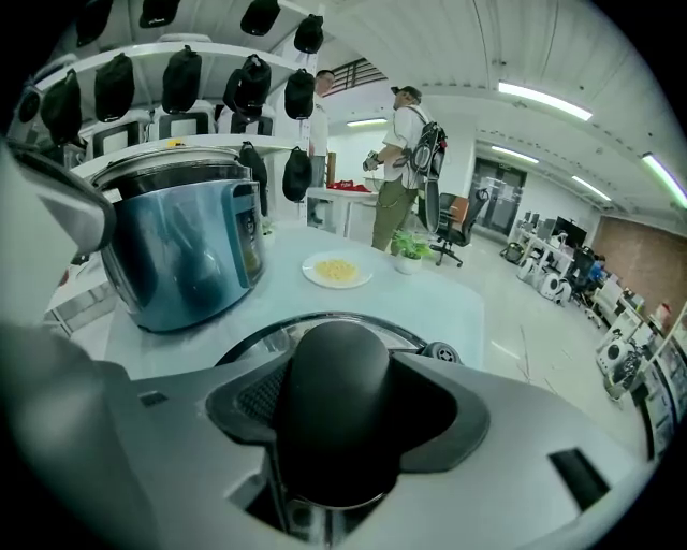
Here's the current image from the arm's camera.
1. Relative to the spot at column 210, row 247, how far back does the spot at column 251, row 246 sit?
by 5.8 cm
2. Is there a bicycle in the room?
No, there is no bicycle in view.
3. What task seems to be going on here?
Probably a food or cooker handling task.
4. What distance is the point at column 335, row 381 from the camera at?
About 8.5 cm.
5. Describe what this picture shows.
A wide fisheye view of a bright office or lab shows a pale table with a blue cooker, a plate of yellow food and a small green plant, with people and desks in the background.
